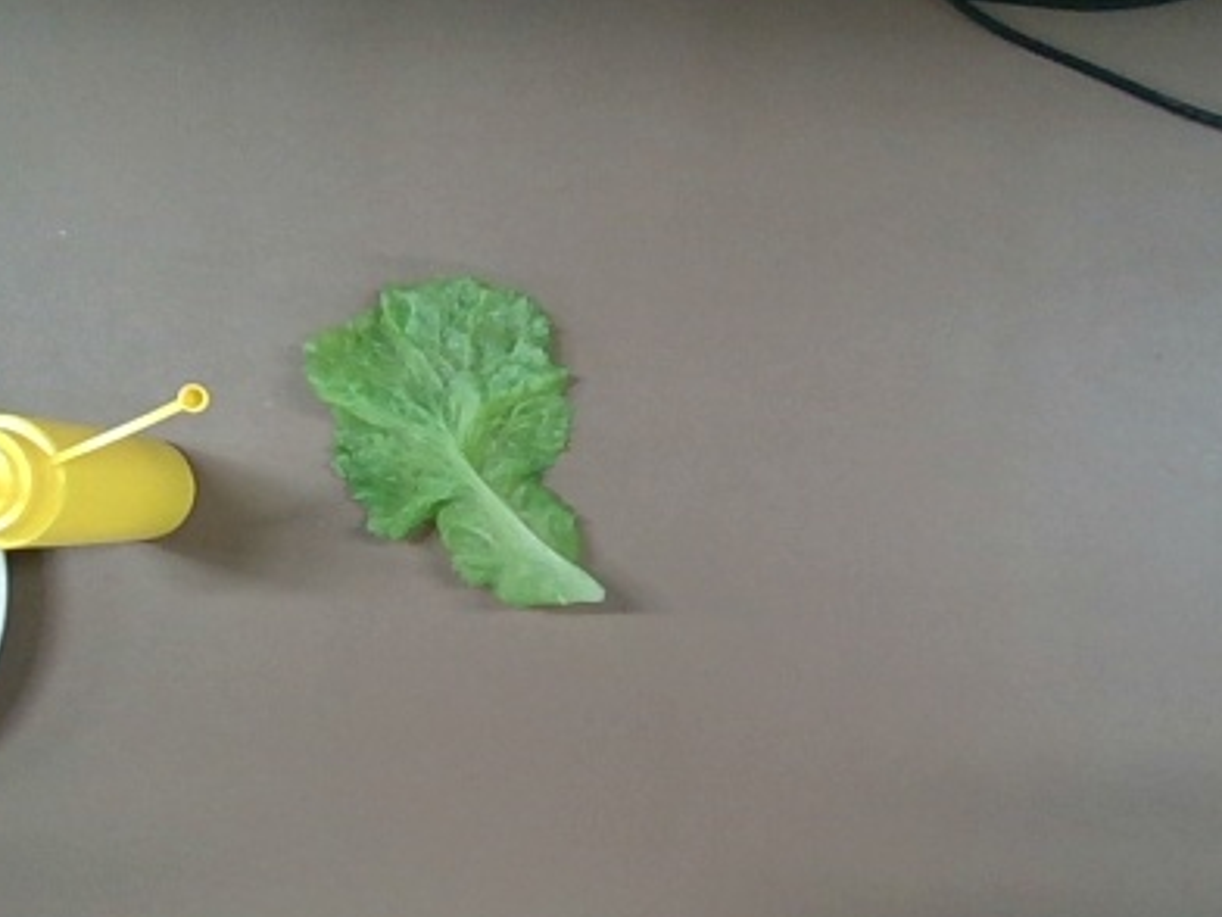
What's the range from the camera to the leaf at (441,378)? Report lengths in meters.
0.545 m
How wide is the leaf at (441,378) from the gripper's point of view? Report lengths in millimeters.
107 mm
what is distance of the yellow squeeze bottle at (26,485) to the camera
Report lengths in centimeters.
41.5 cm
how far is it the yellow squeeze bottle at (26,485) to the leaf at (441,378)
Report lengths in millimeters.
189 mm
